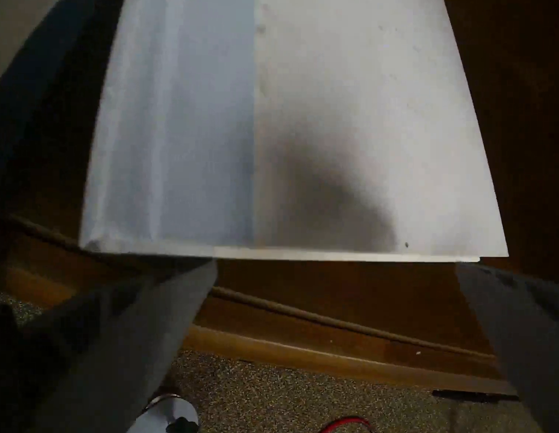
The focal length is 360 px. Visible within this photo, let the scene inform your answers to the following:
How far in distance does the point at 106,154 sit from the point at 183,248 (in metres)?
0.026

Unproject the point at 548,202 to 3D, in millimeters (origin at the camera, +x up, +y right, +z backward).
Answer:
(7, 223, -261)

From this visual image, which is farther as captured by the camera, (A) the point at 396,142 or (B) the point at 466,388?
(B) the point at 466,388

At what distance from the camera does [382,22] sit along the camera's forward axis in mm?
147

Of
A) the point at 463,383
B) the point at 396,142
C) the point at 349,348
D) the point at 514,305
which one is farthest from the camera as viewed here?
the point at 463,383

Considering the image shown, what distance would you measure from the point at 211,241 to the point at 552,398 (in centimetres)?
8.1

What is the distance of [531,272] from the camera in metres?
0.222

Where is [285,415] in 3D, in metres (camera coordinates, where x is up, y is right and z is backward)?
(-0.494, 0.008, -0.899)

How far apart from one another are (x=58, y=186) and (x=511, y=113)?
1.052 feet

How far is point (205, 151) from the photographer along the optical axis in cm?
8.8

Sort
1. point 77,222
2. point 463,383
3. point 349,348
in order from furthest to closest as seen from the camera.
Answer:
1. point 463,383
2. point 349,348
3. point 77,222

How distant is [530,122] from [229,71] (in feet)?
1.033

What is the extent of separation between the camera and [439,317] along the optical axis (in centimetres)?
17.3

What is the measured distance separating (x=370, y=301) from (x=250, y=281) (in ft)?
0.184

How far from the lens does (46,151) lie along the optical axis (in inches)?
4.38

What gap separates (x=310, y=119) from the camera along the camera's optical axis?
0.110 m

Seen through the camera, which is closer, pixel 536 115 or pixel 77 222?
pixel 77 222

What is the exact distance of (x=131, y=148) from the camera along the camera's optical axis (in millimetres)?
78

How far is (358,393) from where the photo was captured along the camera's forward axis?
3.288 feet

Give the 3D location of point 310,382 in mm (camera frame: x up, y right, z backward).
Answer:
(-434, 75, -950)

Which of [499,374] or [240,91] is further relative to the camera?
[499,374]

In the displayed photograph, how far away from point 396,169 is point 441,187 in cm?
2.9

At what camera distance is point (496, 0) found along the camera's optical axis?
25.1 cm
